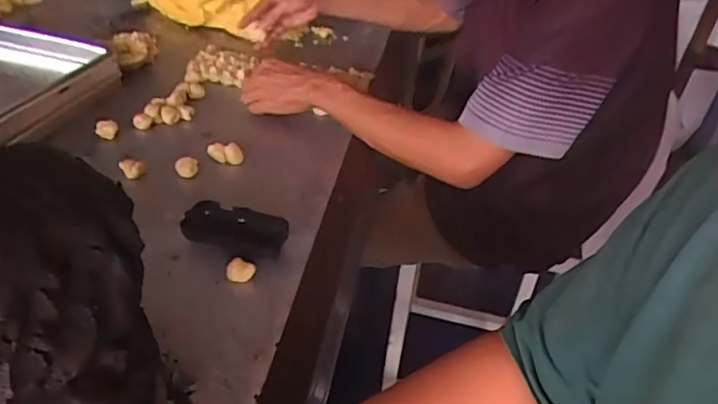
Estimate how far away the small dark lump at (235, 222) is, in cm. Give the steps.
Opposite edges: (182, 219), (289, 234)
Actual size ~ 11.7 cm
Size in the image = sqrt((289 - 182)**2 + (234 - 219)**2) = 108 px
Focal length ~ 570 px
Depth = focal length * actual size / size in the image = 570 * 11.7 / 108 = 61.8 cm
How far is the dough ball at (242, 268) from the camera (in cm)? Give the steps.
Opposite edges: (225, 270), (256, 270)
Actual size ~ 3.2 cm
Size in the image = 256 - 225 = 31 px
Depth = focal length * actual size / size in the image = 570 * 3.2 / 31 = 58.8 cm
